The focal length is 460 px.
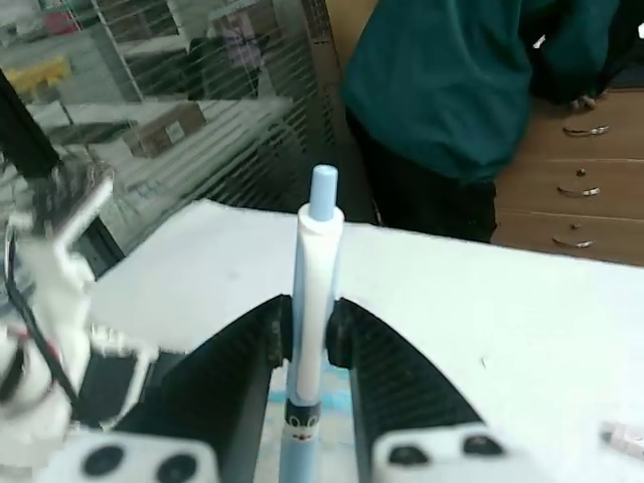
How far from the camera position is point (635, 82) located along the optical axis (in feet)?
2.656

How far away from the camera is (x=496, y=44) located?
27.31 inches

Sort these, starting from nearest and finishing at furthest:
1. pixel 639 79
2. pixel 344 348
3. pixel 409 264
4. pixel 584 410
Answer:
pixel 344 348
pixel 584 410
pixel 409 264
pixel 639 79

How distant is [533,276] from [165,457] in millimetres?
515

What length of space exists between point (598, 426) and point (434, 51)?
1.802 feet

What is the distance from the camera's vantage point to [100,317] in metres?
0.676

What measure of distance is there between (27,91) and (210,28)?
37.5 centimetres

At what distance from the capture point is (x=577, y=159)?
94.6 cm

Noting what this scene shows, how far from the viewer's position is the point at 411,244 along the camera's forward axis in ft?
2.003

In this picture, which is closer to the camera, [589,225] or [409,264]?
[409,264]

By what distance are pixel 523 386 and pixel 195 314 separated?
0.409 meters

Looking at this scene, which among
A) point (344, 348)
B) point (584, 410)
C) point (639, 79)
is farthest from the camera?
point (639, 79)

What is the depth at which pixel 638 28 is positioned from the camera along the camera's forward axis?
77.6 cm

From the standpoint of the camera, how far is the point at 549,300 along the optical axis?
48.4 cm

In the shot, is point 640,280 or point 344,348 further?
point 640,280

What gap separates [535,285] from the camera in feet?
1.655

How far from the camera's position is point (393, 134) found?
80.3 cm

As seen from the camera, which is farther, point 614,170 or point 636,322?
point 614,170

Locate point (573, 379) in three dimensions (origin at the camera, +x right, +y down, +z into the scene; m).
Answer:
(0.230, 0.130, 0.412)

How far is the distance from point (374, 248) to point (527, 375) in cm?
25.7

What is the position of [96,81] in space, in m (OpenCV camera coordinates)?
(-0.356, -0.249, 0.740)

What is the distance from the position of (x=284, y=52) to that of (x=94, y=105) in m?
0.495

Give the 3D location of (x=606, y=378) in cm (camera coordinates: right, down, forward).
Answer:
(25.6, 12.7, 40.5)
